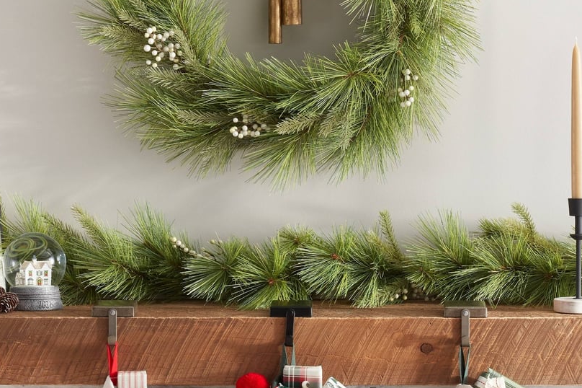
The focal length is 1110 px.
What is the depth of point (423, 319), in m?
1.81
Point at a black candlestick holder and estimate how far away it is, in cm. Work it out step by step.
Pixel: (578, 236)
Opposite edges: (578, 197), (578, 314)
Span in the image = 314 - 197 = 117 px
True span ≈ 19.1 cm
Distance = focal length × true span / span in the image = 1110 × 19.1 / 117 = 181.2 cm
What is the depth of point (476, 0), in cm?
205.8
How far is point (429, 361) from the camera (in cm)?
181.7
